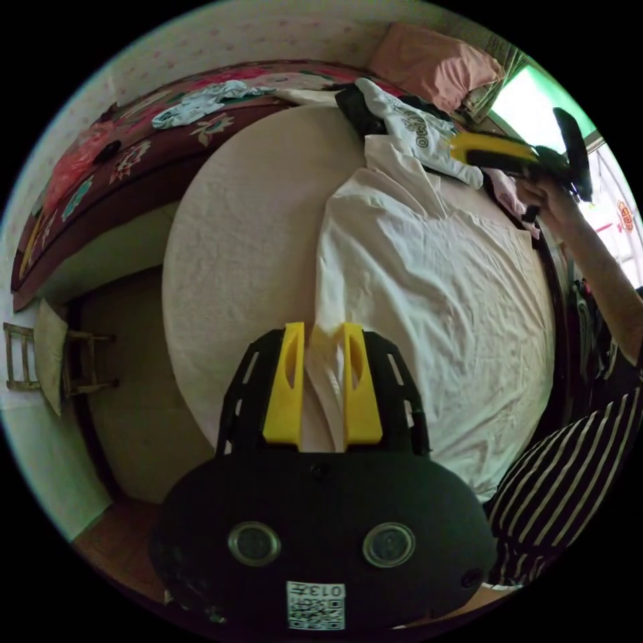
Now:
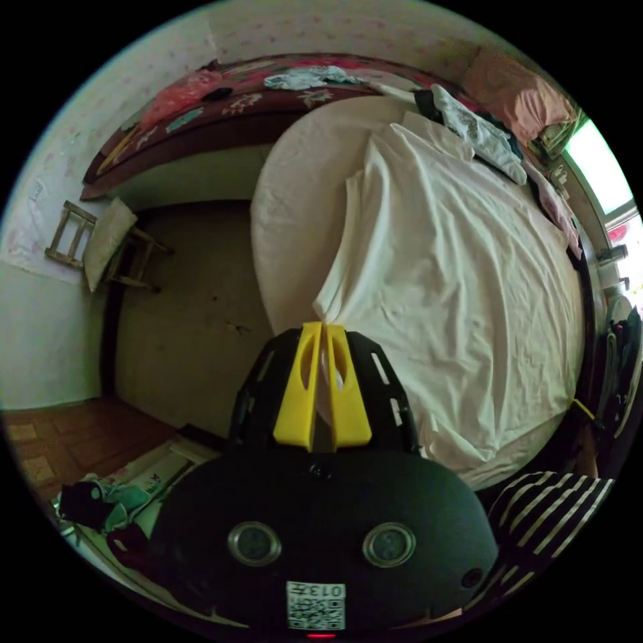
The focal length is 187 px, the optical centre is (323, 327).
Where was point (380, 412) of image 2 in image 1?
on the gripper
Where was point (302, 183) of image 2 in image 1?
[224, 330]
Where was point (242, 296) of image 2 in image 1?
hidden
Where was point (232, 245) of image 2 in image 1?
hidden
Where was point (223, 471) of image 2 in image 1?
on the gripper
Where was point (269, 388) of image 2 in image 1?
on the gripper
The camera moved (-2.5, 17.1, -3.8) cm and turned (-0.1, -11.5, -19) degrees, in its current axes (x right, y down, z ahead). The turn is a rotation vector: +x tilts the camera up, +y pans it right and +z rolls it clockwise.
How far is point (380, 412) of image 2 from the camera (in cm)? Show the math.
Match in image 1: it moves with the camera, so can't triangulate
Depth by eye ≈ 6.8 cm
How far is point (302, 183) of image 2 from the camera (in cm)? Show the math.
Match in image 1: (224, 330)
Lens distortion: too large to triangulate
Depth by eye ≈ 20.7 cm
